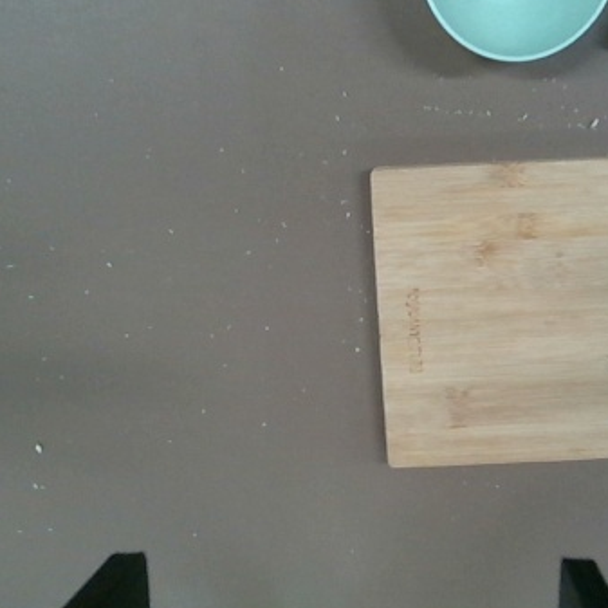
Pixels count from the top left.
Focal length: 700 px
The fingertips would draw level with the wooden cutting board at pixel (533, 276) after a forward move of 0.357 metres.
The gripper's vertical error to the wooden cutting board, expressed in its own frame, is 0.051 metres up.
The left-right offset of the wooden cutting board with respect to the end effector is 0.107 metres to the right.
